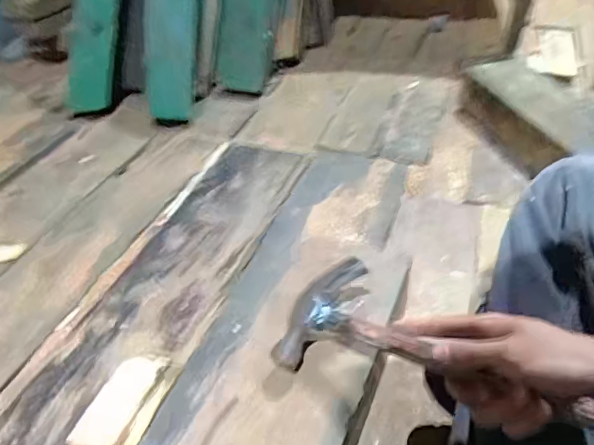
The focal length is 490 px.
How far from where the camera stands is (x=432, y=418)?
550mm

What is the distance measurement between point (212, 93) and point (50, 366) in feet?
2.48

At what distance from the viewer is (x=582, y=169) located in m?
0.43

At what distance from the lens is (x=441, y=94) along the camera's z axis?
1152mm

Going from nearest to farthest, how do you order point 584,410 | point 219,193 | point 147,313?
point 584,410
point 147,313
point 219,193

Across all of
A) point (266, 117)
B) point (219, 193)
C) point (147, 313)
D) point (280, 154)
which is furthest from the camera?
point (266, 117)

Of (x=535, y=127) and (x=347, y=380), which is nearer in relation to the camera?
(x=347, y=380)

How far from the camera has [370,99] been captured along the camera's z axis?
3.817 ft

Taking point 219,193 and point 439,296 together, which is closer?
point 439,296

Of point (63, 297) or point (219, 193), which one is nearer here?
point (63, 297)

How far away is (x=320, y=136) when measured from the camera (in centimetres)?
103.5

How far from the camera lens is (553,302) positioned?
0.41m

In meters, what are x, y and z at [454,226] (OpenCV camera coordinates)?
(0.264, 0.007, 0.814)

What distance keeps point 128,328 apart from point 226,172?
1.230 feet

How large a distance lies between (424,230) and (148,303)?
0.45m

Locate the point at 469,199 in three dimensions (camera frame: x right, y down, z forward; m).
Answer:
(0.312, -0.042, 0.877)

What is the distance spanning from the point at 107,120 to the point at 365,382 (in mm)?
912

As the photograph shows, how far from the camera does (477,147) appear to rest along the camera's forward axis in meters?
0.97

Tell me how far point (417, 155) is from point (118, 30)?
0.71 meters

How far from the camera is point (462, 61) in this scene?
1.33 m

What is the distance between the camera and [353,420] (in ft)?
1.56

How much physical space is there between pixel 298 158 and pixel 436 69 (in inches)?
19.87

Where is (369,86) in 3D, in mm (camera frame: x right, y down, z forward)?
(182, -341, 1221)
